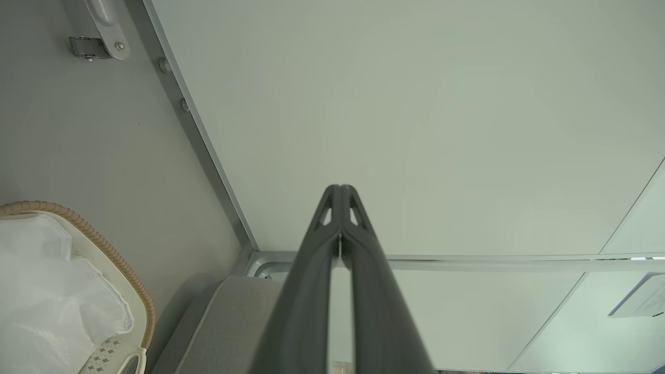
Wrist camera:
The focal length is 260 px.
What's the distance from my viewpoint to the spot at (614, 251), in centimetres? Approximately 71.4 cm.
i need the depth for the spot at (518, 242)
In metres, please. Looks like 0.753 m.
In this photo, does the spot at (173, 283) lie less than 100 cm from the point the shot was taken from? Yes.
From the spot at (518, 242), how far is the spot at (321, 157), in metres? Around 0.651 m.
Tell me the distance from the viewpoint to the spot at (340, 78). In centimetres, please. Looks like 53.8 cm.
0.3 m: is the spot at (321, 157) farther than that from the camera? Yes.
